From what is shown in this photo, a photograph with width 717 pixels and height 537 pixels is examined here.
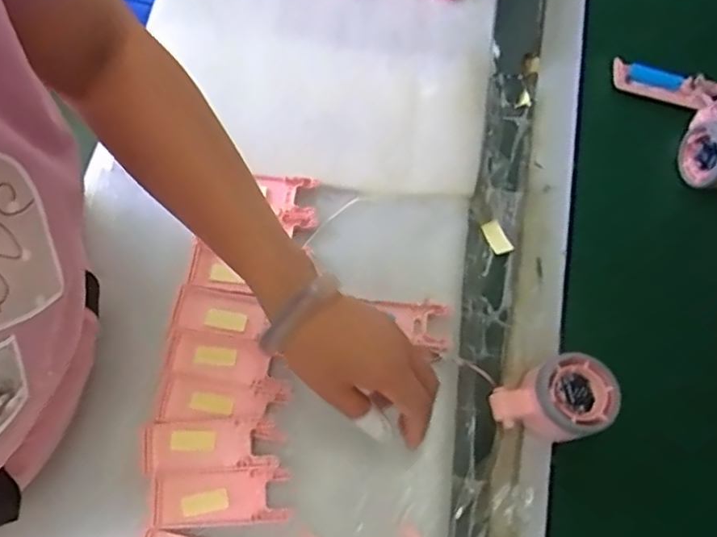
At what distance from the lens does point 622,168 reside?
2.157ft

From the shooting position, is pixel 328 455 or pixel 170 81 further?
pixel 328 455

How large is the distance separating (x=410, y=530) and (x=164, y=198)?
0.29 metres

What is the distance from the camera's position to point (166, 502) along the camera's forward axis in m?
0.42

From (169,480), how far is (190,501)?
2.2cm

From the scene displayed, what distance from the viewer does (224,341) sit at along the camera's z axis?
482mm

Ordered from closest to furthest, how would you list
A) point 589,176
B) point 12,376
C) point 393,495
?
point 12,376 → point 393,495 → point 589,176

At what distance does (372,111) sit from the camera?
1.970 ft

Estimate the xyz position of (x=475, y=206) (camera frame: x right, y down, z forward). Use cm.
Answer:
(10.2, -5.4, 55.6)

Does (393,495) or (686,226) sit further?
(686,226)

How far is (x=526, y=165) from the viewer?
1.926 feet

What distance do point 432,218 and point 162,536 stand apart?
34.2 centimetres

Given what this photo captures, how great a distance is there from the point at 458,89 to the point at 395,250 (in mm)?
183

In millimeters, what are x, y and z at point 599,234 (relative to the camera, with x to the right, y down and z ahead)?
(256, -35, 682)

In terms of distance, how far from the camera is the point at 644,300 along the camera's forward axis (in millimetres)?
655

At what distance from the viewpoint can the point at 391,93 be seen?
60.4cm

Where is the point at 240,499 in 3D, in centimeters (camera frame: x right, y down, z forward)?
(-8.8, 17.3, 43.0)

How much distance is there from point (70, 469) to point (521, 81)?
1.795ft

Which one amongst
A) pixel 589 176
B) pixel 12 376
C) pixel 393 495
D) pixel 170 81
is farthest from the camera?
pixel 589 176

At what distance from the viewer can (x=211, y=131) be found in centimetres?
39.0

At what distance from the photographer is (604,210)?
0.68 m

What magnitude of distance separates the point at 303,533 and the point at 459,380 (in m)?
0.17

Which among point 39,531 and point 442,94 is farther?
point 442,94
